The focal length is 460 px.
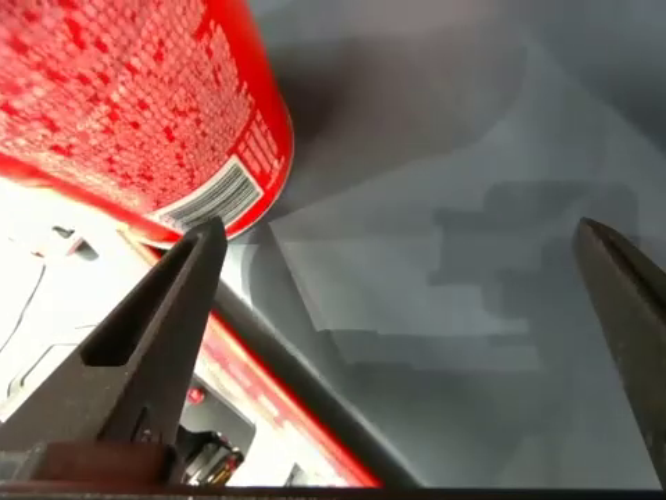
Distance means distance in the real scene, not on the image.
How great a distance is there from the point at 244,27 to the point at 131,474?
3.63 inches

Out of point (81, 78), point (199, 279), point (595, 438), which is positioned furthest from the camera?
point (595, 438)

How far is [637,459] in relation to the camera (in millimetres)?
140

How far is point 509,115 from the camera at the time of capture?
154mm

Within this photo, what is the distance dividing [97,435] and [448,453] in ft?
0.357

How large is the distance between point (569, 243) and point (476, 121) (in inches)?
2.03

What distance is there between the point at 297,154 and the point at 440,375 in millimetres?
87

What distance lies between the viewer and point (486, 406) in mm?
143

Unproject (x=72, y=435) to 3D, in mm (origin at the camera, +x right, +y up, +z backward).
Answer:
(-37, -26, -68)

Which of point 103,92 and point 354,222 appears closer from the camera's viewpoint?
point 103,92

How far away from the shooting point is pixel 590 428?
14.0 centimetres

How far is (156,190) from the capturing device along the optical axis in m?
0.119

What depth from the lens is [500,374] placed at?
0.471ft

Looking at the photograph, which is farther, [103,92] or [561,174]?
[561,174]

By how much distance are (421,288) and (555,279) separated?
0.044 meters

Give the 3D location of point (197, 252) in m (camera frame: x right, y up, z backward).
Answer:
(-0.031, -0.001, -0.110)

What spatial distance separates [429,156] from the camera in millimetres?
152

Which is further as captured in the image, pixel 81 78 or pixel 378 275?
pixel 378 275

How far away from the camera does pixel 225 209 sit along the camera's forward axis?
140 mm

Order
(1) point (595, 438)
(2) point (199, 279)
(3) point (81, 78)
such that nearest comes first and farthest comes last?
(3) point (81, 78) < (2) point (199, 279) < (1) point (595, 438)

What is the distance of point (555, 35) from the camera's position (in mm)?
156

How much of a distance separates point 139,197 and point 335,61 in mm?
82

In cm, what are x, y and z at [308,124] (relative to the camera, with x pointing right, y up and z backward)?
(-0.8, 4.3, -15.6)
